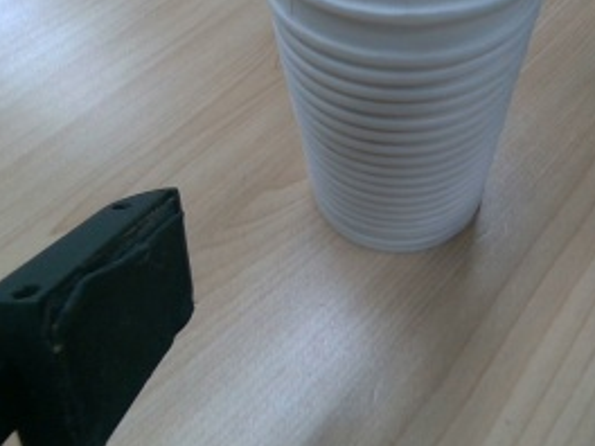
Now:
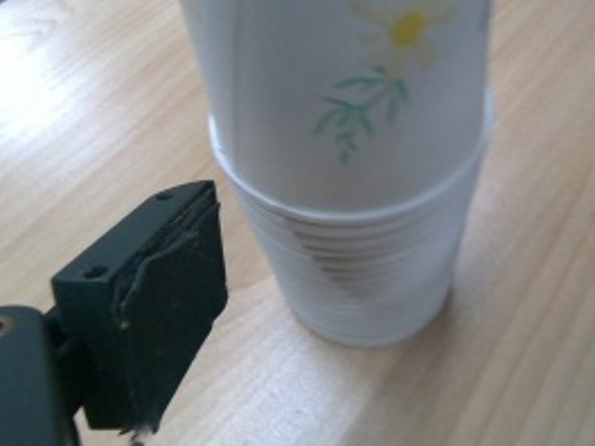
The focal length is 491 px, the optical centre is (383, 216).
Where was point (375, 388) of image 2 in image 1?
[398, 288]
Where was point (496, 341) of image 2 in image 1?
[523, 255]
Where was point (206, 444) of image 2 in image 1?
[229, 327]
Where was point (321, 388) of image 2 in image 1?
[345, 285]
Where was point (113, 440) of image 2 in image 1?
hidden
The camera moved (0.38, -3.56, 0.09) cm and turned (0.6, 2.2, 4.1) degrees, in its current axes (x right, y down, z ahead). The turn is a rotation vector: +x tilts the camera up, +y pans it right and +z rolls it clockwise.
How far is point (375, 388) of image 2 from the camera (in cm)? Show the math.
In image 1: (398, 288)
Lens distortion: small
With the camera's turn undone = (398, 288) rotated by (-0.6, -2.2, -4.1) degrees = (384, 293)
Shift in y = 293 − 388 = -95 px
Pixels from centre = 293 − 216 = 77 px
Depth = (focal length × move down − pixels from centre × move ahead) / shift = (491 × (-3.56) − 77 × 0.09) / (-95) = (-1747.96 − 6.93) / (-95) = -1754.89 / (-95) = 18.5 cm
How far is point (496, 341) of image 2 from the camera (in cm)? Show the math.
In image 1: (523, 255)
Lens distortion: small
With the camera's turn undone = (523, 255) rotated by (-0.6, -2.2, -4.1) degrees = (506, 250)
Shift in y = 250 − 341 = -91 px
Pixels from centre = 250 − 216 = 34 px
Depth = (focal length × move down − pixels from centre × move ahead) / shift = (491 × (-3.56) − 34 × 0.09) / (-91) = (-1747.96 − 3.06) / (-91) = -1751.02 / (-91) = 19.2 cm
